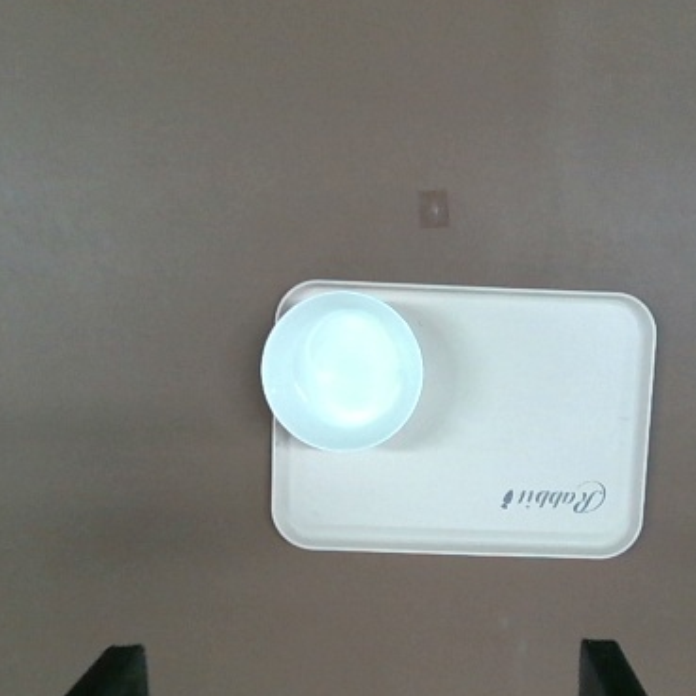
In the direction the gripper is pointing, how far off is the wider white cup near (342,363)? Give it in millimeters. 415mm
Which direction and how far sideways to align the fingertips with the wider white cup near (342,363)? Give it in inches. left by 1.8in
